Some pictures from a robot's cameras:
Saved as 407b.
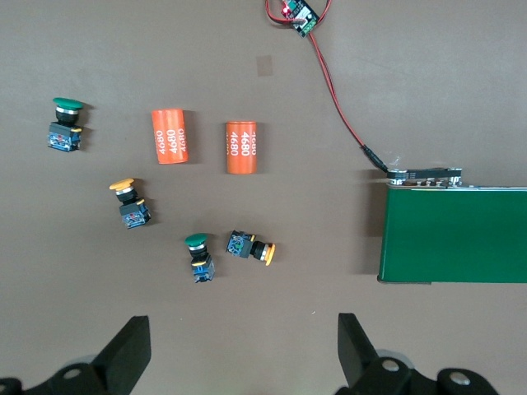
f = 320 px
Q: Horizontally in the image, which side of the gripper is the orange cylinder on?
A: left
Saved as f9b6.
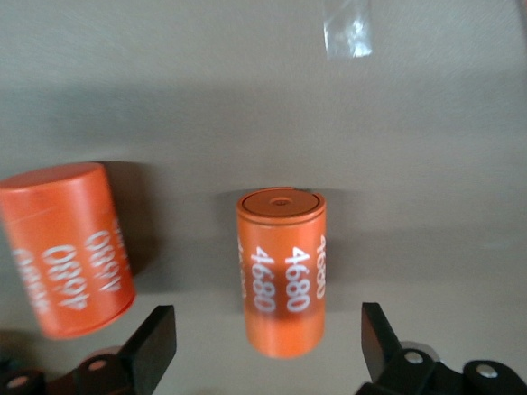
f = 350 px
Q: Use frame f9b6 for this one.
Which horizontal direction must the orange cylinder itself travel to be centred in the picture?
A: right
